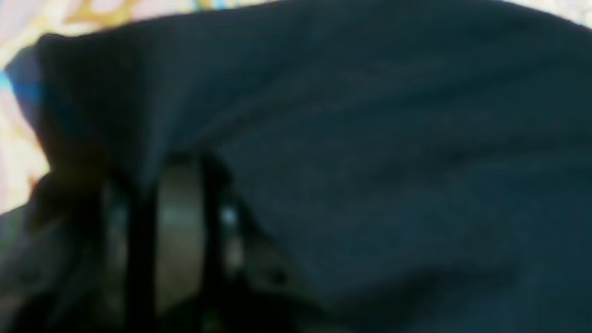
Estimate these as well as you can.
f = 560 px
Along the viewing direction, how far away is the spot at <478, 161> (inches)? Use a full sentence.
The spot at <478, 161> appears at a camera distance of 6.6 inches.
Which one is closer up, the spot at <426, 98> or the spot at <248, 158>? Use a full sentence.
In this photo, of the spot at <426, 98> and the spot at <248, 158>, the one closer to the camera is the spot at <248, 158>.
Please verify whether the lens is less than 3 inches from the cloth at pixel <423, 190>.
no
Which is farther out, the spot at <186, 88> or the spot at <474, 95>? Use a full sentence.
Between the spot at <474, 95> and the spot at <186, 88>, the one that lies farther from the camera is the spot at <474, 95>.
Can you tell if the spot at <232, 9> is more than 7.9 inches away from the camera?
no
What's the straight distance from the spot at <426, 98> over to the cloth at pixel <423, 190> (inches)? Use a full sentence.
In the real scene, the spot at <426, 98> and the cloth at pixel <423, 190> are separated by 0.9 inches, point to point.
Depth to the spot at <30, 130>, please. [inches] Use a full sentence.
The spot at <30, 130> appears at a camera distance of 3.8 inches.
